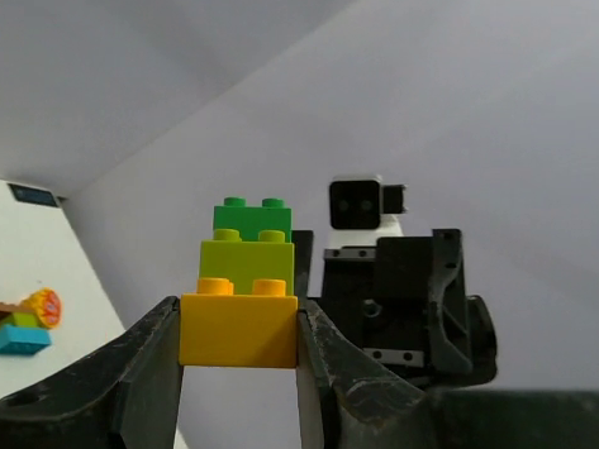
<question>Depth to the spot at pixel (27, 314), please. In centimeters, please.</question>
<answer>55.5 cm.</answer>
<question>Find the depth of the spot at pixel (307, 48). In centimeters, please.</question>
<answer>84.7 cm.</answer>
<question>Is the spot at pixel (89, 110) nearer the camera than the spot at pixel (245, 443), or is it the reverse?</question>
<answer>The spot at pixel (89, 110).</answer>
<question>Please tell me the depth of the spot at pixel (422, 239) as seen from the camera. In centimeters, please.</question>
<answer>36.5 cm.</answer>
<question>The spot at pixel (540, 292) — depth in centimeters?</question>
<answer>76.3 cm.</answer>
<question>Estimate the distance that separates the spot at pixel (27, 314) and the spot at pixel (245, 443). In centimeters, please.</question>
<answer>43.4 cm.</answer>
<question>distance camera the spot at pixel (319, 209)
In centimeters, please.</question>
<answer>82.4 cm.</answer>
